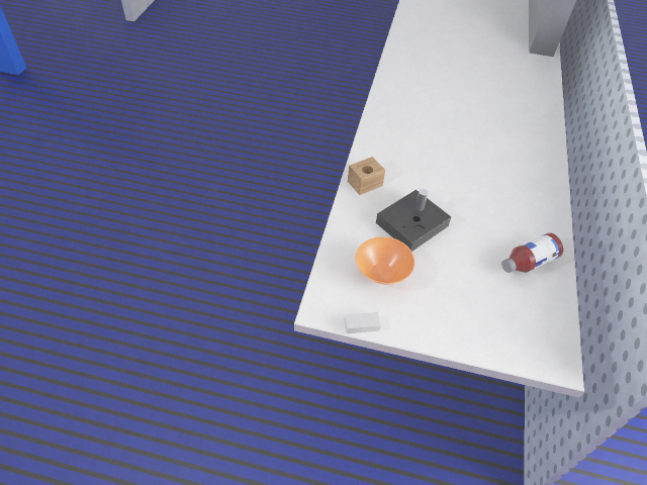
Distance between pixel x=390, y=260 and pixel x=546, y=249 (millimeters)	341
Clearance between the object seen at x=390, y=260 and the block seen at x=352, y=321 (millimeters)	60
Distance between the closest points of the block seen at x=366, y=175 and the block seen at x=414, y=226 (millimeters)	81
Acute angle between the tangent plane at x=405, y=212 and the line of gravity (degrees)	90
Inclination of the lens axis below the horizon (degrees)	50
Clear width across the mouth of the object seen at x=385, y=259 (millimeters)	124
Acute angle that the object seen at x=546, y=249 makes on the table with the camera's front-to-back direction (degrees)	59
